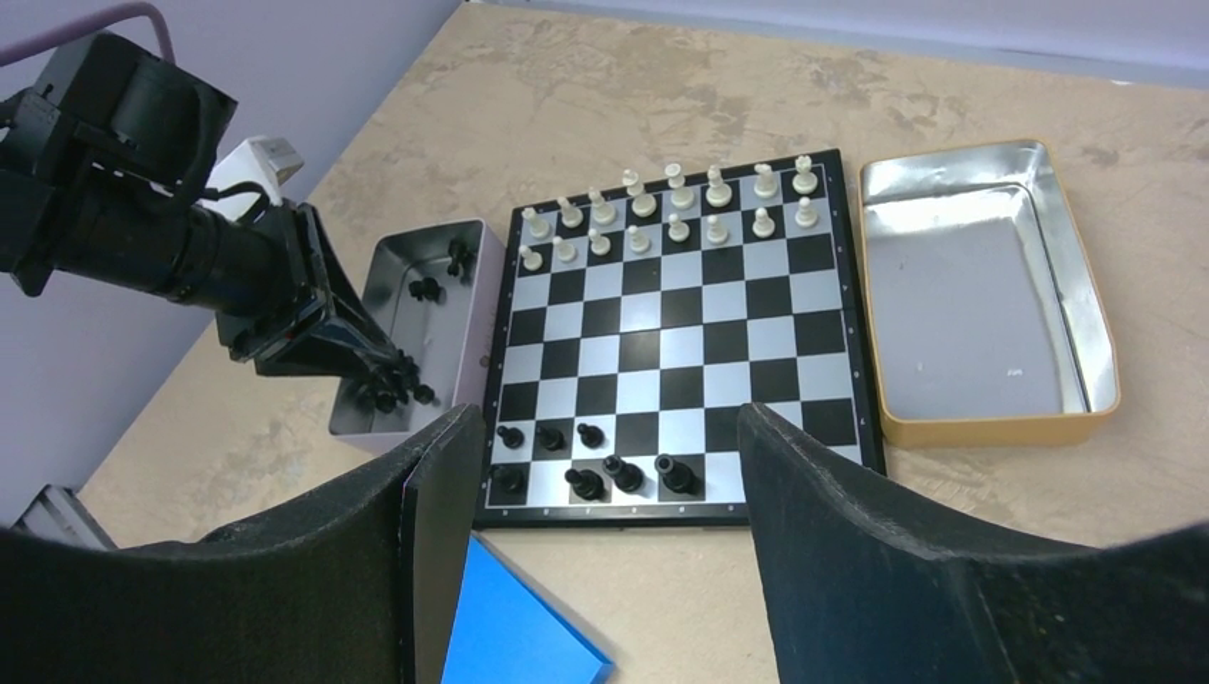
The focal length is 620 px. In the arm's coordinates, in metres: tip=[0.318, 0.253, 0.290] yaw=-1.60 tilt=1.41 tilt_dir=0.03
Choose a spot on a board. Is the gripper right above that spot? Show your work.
Board: pixel (660, 335)
Spot straight below the gripper: (765, 583)
Gap right in the image ≈ -0.052 m
Gap up in the image ≈ 0.173 m
Image right, in the arm's axes = (cos(yaw), sin(yaw)) = (cos(-1.60), sin(-1.60)) = (-0.029, -1.000)
Image up, in the arm's axes = (-sin(yaw), cos(yaw)) = (1.000, -0.029)
Move = gap right * image right + gap up * image up = -0.052 * (-0.029, -1.000) + 0.173 * (1.000, -0.029) = (0.175, 0.047) m
New position = tip + move = (0.318, 0.253) + (0.175, 0.047) = (0.493, 0.300) m
Distance to move = sqrt(0.175^2 + 0.047^2) = 0.181 m
Lined up (within 0.02 m)? 0.181 >= 0.02, so no
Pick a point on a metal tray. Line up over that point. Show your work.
Metal tray: pixel (988, 327)
Spot straight below the gripper: (765, 583)
Gap right in the image ≈ 0.161 m
Gap up in the image ≈ 0.148 m
Image right, in the arm's axes = (cos(yaw), sin(yaw)) = (cos(-1.60), sin(-1.60)) = (-0.029, -1.000)
Image up, in the arm's axes = (-sin(yaw), cos(yaw)) = (1.000, -0.029)
Move = gap right * image right + gap up * image up = 0.161 * (-0.029, -1.000) + 0.148 * (1.000, -0.029) = (0.143, -0.165) m
New position = tip + move = (0.318, 0.253) + (0.143, -0.165) = (0.461, 0.088) m
Distance to move = sqrt(0.143^2 + (-0.165)^2) = 0.218 m
Lined up before moving (within 0.02 m)? 0.218 >= 0.02, so no
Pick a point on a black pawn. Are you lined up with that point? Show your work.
Black pawn: pixel (628, 476)
Spot straight below the gripper: (765, 583)
Gap right in the image ≈ -0.077 m
Gap up in the image ≈ 0.067 m
Image right, in the arm's axes = (cos(yaw), sin(yaw)) = (cos(-1.60), sin(-1.60)) = (-0.029, -1.000)
Image up, in the arm's axes = (-sin(yaw), cos(yaw)) = (1.000, -0.029)
Move = gap right * image right + gap up * image up = -0.077 * (-0.029, -1.000) + 0.067 * (1.000, -0.029) = (0.069, 0.075) m
New position = tip + move = (0.318, 0.253) + (0.069, 0.075) = (0.387, 0.328) m
Distance to move = sqrt(0.069^2 + 0.075^2) = 0.102 m
Lined up (within 0.02 m)? 0.102 >= 0.02, so no
